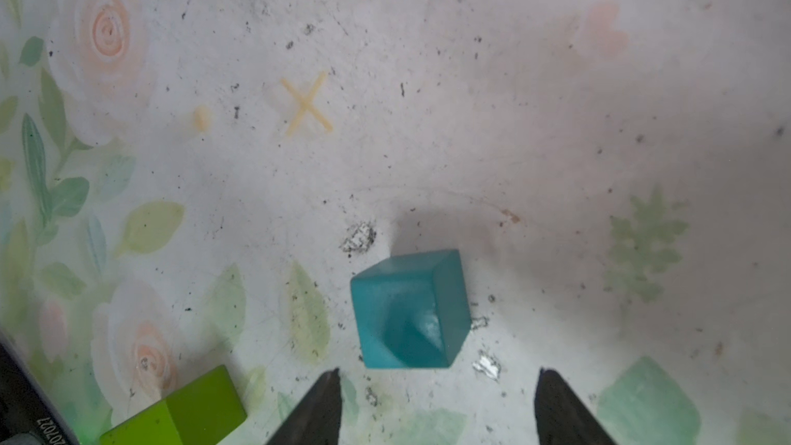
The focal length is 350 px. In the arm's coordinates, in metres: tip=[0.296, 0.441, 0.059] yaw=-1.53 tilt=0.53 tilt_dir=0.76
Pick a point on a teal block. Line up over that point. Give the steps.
Teal block: at (408, 293)
Where the gripper would land: (452, 361)
Error right in the image ≈ -0.013 m
Error up in the image ≈ 0.020 m
Image right, in the arm's axes = (cos(yaw), sin(yaw)) = (cos(-1.53), sin(-1.53)) = (0.041, -0.999)
Image up, in the arm's axes = (-sin(yaw), cos(yaw)) = (0.999, 0.041)
Move = error right × image right + error up × image up = -0.013 × (0.041, -0.999) + 0.020 × (0.999, 0.041) = (0.019, 0.014) m
Goal = tip + move = (0.296, 0.441) + (0.019, 0.014) = (0.315, 0.455) m
Length of the move = √(0.019² + 0.014²) = 0.024 m
Lined up to begin with (within 0.02 m)? 0.024 ≥ 0.02, so no
